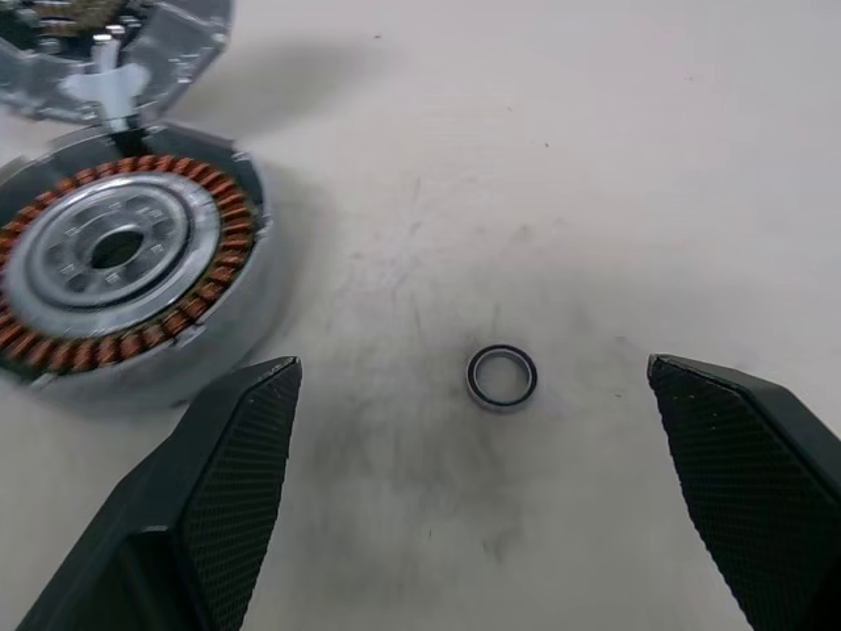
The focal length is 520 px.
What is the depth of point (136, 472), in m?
0.064
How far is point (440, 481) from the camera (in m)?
0.127
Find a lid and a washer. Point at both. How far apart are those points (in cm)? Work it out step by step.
Lid: pixel (174, 38), depth ≈ 15.3 cm
Washer: pixel (501, 351), depth ≈ 14.4 cm
Offset in the image plane ≈ 13.3 cm
Depth offset = 15.3 − 14.4 = 0.9 cm
Distance = √(offset in the image plane² + depth offset²) = √(13.3² + 0.9²) = 13.3 cm
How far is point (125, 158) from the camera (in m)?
0.168
